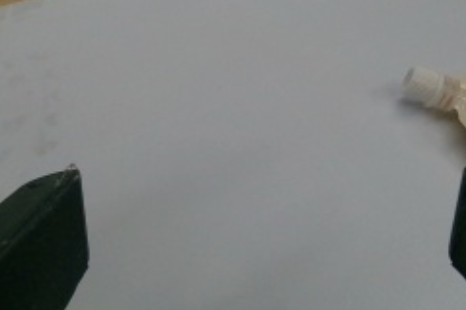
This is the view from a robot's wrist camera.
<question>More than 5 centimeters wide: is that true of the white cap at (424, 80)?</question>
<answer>no</answer>
